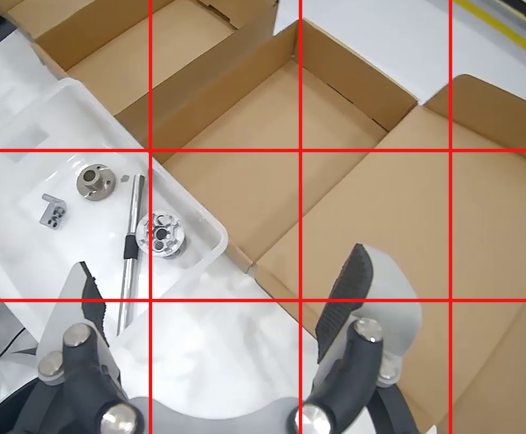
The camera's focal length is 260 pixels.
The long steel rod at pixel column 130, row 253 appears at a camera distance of 32.0 centimeters.
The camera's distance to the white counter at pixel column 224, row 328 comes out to 32.2 centimeters.
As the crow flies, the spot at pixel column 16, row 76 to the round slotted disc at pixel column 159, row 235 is 41.0 centimeters.
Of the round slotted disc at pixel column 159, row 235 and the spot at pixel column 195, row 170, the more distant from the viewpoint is the spot at pixel column 195, row 170.
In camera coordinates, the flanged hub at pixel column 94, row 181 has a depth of 33.3 centimeters.
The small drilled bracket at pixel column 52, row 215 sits 32.0 centimeters from the camera.
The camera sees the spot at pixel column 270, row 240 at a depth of 36.2 centimeters.
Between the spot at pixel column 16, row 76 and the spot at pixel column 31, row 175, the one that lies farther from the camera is the spot at pixel column 16, row 76.
